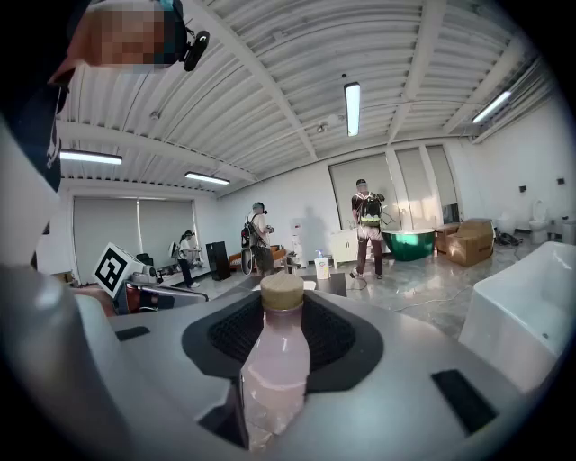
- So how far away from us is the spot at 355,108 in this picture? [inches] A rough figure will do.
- 54 inches
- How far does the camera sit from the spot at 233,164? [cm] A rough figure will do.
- 303 centimetres
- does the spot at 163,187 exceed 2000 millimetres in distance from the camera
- yes
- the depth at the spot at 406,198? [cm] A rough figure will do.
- 262 centimetres
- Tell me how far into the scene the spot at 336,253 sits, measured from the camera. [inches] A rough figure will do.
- 115 inches
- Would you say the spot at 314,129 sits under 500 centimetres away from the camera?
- yes
